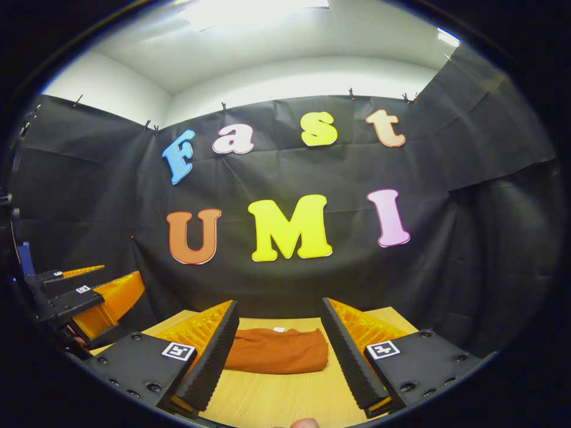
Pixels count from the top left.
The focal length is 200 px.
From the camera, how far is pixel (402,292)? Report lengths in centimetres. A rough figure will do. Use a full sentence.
Pixel (402,292) lies at roughly 70 centimetres from the camera.
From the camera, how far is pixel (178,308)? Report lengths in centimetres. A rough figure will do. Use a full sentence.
Pixel (178,308) lies at roughly 74 centimetres from the camera.
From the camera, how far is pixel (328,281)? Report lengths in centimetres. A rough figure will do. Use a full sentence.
Pixel (328,281) lies at roughly 72 centimetres from the camera.
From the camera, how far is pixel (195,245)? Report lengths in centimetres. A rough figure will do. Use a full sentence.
Pixel (195,245) lies at roughly 77 centimetres from the camera.
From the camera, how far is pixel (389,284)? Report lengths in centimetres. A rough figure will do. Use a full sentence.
Pixel (389,284) lies at roughly 71 centimetres from the camera.
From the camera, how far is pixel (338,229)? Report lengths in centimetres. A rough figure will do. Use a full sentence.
Pixel (338,229) lies at roughly 76 centimetres from the camera.
